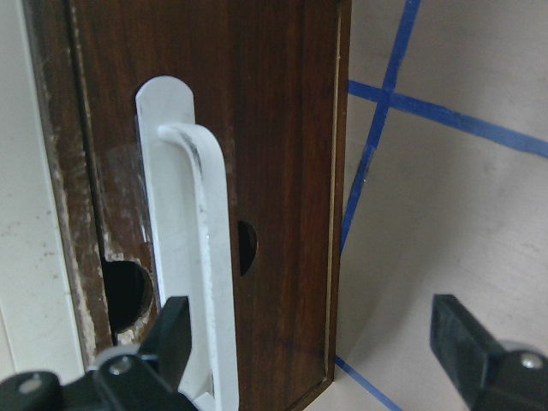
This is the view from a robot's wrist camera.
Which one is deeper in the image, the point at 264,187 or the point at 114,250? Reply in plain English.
Checking the point at 114,250 against the point at 264,187, the farther from the camera turns out to be the point at 264,187.

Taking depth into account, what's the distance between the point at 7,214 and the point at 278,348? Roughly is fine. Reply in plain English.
The point at 7,214 and the point at 278,348 are 21 centimeters apart.

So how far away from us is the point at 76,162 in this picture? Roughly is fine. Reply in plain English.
The distance between the camera and the point at 76,162 comes out to 17 centimeters.

